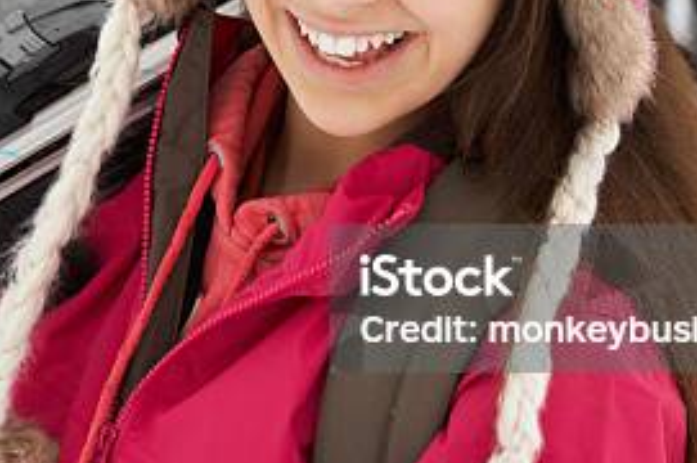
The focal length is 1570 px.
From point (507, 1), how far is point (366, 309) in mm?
399

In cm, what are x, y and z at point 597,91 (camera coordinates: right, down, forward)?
(29, -17, 187)

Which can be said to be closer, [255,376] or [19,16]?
[255,376]

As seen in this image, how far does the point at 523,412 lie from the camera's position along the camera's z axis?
5.66ft

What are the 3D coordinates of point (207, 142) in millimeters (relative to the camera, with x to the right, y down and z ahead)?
(-187, -117, 2075)

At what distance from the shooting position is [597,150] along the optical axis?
1865 mm

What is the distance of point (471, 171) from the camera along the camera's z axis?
74.9 inches

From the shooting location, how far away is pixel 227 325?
186 centimetres

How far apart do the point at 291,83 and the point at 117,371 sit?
426 mm

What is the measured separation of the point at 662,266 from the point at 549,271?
15 cm

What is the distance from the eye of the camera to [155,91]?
225 cm

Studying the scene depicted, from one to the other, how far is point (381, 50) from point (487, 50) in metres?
0.13

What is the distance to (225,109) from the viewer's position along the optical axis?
83.1 inches

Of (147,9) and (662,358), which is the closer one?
(662,358)

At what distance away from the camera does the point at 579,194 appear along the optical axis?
184cm

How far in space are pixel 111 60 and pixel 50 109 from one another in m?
0.22

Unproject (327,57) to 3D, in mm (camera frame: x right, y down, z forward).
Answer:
(-24, -207, 1867)

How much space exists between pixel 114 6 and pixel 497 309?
744 millimetres

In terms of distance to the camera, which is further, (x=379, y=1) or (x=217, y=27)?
(x=217, y=27)

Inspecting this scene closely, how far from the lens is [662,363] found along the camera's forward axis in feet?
5.98

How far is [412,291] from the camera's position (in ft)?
5.96
